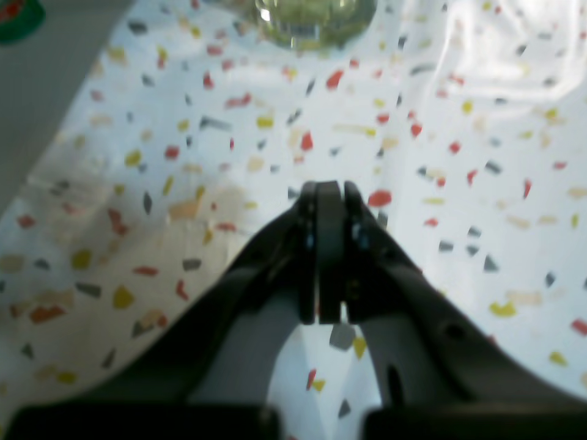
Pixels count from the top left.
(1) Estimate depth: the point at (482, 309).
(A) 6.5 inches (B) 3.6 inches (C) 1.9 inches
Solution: (A) 6.5 inches
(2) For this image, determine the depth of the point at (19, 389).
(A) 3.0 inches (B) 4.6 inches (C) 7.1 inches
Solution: (C) 7.1 inches
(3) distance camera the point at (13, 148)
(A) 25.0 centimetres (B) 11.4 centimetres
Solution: (A) 25.0 centimetres
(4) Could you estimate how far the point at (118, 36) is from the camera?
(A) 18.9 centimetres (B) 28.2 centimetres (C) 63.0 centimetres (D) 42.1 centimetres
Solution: (B) 28.2 centimetres
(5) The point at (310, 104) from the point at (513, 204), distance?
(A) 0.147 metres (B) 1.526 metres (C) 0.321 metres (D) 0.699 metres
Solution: (A) 0.147 metres
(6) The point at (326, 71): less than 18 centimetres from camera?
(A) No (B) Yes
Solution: (A) No
